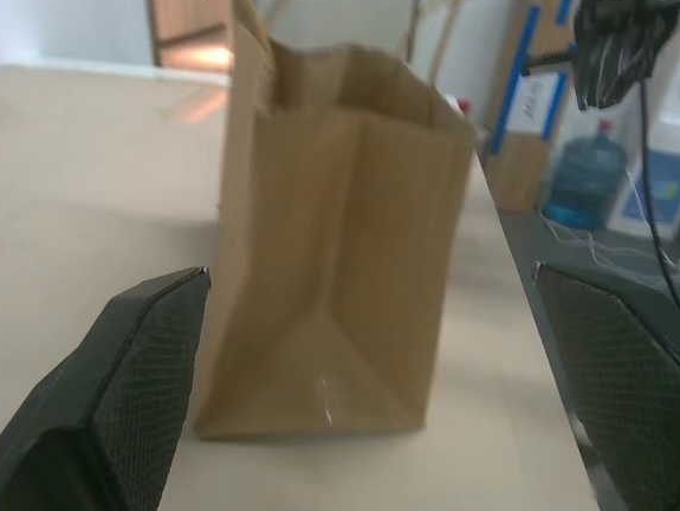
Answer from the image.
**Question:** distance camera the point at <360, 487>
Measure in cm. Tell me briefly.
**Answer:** 19.1 cm or so.

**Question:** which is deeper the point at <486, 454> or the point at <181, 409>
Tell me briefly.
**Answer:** The point at <486, 454>, I'd say.

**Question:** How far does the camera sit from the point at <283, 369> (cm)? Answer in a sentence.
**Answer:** It's about 22.7 cm away.

